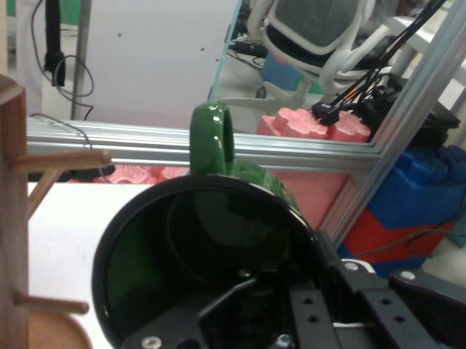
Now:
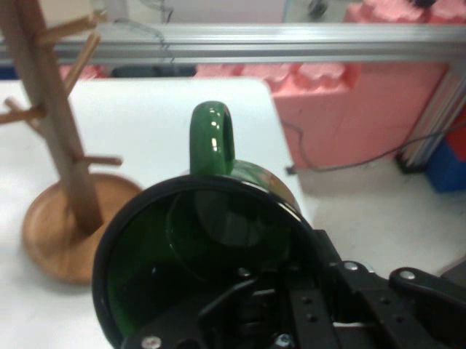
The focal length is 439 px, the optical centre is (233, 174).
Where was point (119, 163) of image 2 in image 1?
[86, 309]
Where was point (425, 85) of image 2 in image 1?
[328, 193]
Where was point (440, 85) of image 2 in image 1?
[340, 193]
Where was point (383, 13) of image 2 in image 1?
[295, 127]
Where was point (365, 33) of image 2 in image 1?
[283, 146]
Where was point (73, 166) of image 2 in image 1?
[12, 309]
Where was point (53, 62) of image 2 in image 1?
[24, 191]
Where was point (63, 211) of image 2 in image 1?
out of view
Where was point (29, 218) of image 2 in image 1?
out of view
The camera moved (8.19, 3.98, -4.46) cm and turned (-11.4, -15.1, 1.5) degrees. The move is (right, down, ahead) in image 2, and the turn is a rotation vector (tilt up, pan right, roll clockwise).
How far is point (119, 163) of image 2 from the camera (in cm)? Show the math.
Same point in image 1: (86, 309)
Lens distortion: small
With the camera's turn undone = (86, 309) rotated by (11.4, 15.1, -1.5) degrees = (212, 215)
Parallax in x = 212 - 119 = 93 px
Pixels from centre = 212 - 233 = -21 px
Depth = (focal length · move right - pixels from centre · move ahead) / parallax = (439 · 8.19 - (-21) · (-4.46)) / 93 = (3595.41 - 93.66) / 93 = 3501.75 / 93 = 37.7 cm
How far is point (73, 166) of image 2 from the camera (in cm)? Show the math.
Same point in image 1: (12, 309)
Lens distortion: small
With the camera's turn undone = (12, 309) rotated by (11.4, 15.1, -1.5) degrees = (150, 214)
Parallax in x = 150 - 73 = 77 px
Pixels from centre = 150 - 233 = -83 px
Depth = (focal length · move right - pixels from centre · move ahead) / parallax = (439 · 8.19 - (-83) · (-4.46)) / 77 = (3595.41 - 370.18) / 77 = 3225.23 / 77 = 41.9 cm
